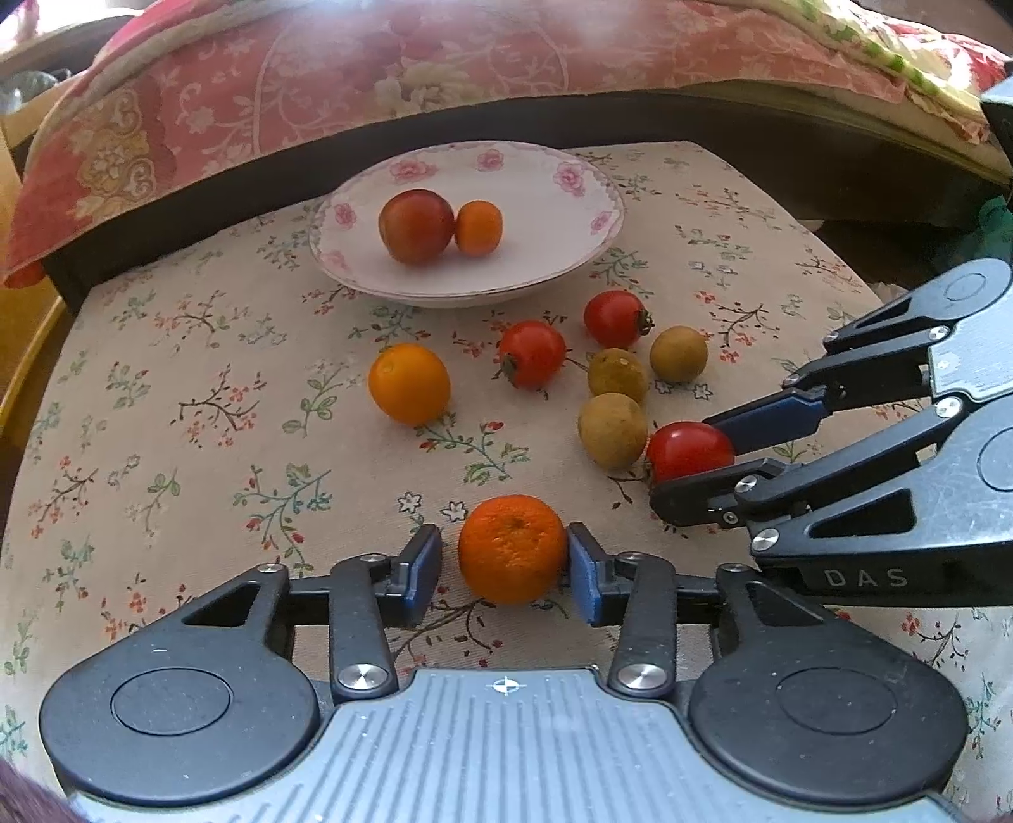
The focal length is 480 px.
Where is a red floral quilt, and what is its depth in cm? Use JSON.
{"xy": [316, 95], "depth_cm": 26.7}
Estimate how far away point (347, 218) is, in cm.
26.5
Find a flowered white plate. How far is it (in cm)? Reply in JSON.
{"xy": [587, 190], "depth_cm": 26.6}
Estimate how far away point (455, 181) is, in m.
0.300
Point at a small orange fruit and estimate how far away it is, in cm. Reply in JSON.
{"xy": [479, 227], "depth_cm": 23.7}
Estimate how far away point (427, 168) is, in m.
0.296
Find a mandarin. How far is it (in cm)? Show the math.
Pixel: (513, 549)
Endpoints: (512, 494), (512, 605)
Span in pixels = 605 - 494 = 111 px
Actual span: about 3.4 cm
Distance from the camera = focal length * actual span / span in pixels = 480 * 3.4 / 111 = 14.7 cm
